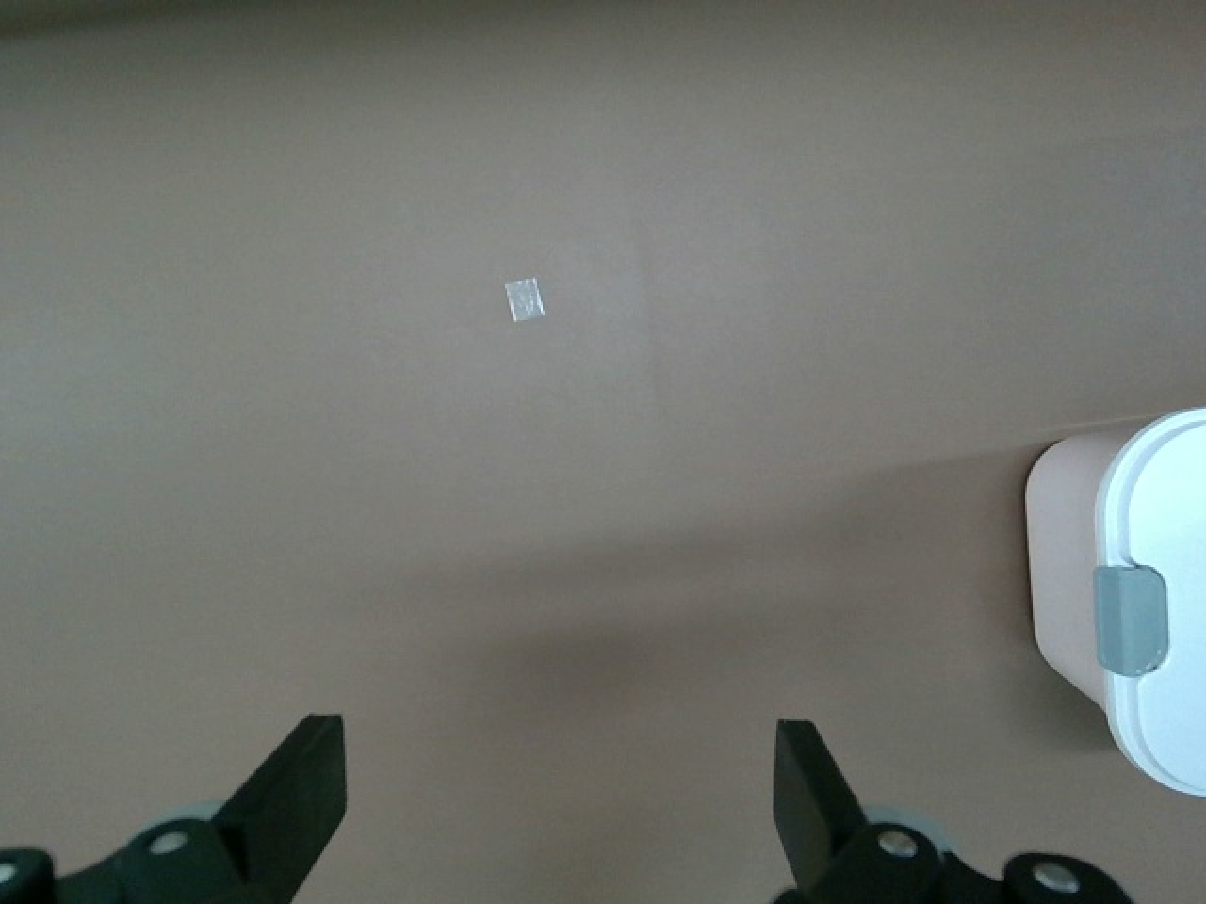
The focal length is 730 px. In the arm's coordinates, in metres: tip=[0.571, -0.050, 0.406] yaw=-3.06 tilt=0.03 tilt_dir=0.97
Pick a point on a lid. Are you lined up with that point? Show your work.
Lid: pixel (1154, 488)
Spot straight below the gripper: (606, 483)
Gap right in the picture ~ 0.321 m
Gap up in the picture ~ 0.012 m
Picture right, in the arm's axes = (cos(yaw), sin(yaw)) = (cos(-3.06), sin(-3.06)) = (-0.997, -0.082)
Picture up, in the arm's axes = (-sin(yaw), cos(yaw)) = (0.082, -0.997)
Move = gap right * picture right + gap up * picture up = 0.321 * (-0.997, -0.082) + 0.012 * (0.082, -0.997) = (-0.319, -0.038) m
Target = tip + move = (0.571, -0.050) + (-0.319, -0.038) = (0.252, -0.088) m
Length of the move = sqrt((-0.319)**2 + (-0.038)**2) = 0.321 m
Lined up (within 0.02 m)? 0.321 >= 0.02, so no
